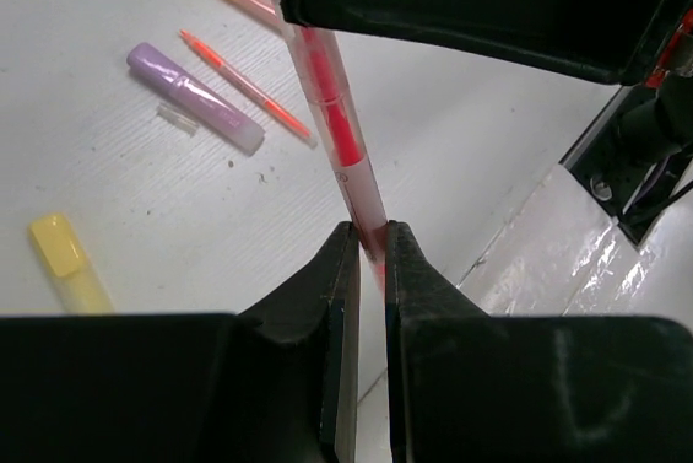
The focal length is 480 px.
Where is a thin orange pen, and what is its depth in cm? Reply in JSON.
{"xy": [245, 84], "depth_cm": 40.6}
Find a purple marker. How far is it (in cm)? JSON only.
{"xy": [196, 97], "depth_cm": 37.9}
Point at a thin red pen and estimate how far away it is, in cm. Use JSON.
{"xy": [329, 109], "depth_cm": 11.1}
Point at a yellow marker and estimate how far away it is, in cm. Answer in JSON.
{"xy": [68, 263], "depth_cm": 31.8}
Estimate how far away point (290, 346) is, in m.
0.04
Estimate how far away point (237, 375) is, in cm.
3.6
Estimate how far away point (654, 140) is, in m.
0.49
